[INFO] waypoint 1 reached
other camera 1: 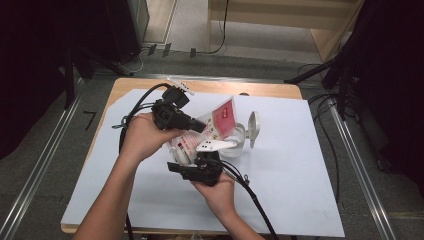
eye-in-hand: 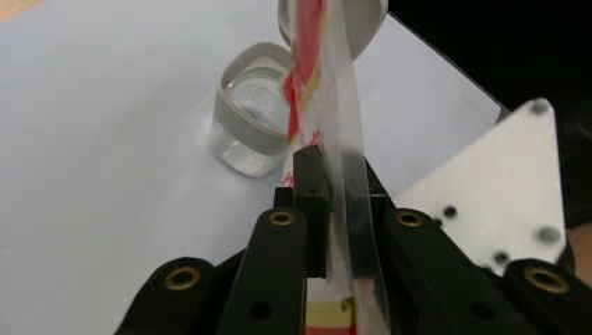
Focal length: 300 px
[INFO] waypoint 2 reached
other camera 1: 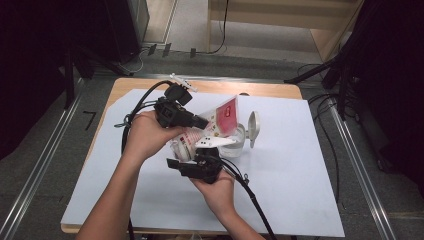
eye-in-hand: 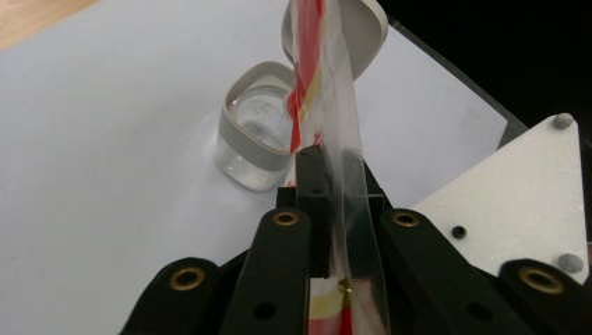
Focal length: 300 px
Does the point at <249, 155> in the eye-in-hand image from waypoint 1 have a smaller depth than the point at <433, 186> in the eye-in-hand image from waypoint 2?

Yes

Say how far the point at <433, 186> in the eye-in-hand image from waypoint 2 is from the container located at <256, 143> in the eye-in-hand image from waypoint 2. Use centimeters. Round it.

Roughly 26 cm

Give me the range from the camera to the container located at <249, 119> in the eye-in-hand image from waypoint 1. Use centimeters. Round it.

Roughly 21 cm

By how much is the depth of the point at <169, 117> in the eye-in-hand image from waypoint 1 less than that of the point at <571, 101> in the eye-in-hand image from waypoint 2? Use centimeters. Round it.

74 cm

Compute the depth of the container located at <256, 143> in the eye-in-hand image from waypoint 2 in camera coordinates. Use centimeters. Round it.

Roughly 22 cm

